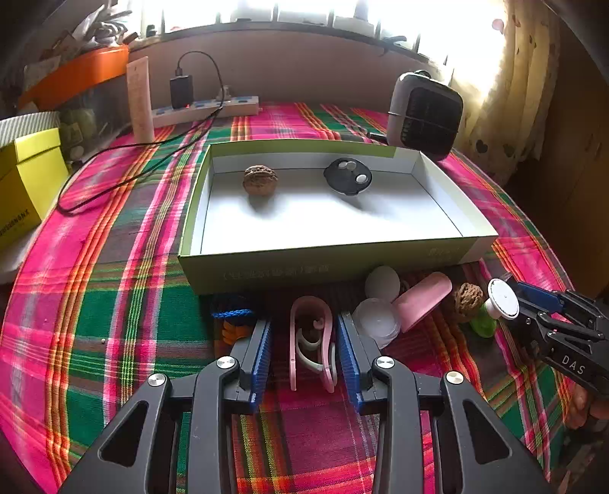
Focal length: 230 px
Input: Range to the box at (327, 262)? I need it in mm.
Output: 131 millimeters
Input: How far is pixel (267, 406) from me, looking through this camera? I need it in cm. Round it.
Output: 10 centimeters
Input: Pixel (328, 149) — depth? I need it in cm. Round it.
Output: 23 centimeters
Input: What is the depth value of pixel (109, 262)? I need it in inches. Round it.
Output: 5 inches
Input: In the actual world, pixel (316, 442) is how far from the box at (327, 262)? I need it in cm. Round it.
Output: 10 centimeters
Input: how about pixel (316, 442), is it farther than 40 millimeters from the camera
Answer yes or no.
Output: yes
